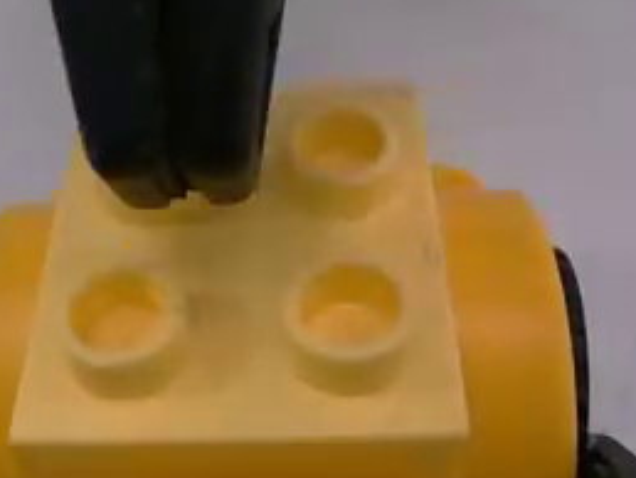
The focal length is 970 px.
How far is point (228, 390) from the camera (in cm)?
7.1
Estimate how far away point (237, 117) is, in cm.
6.3
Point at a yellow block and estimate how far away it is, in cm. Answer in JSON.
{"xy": [252, 353], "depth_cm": 7.3}
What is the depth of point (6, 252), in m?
0.089
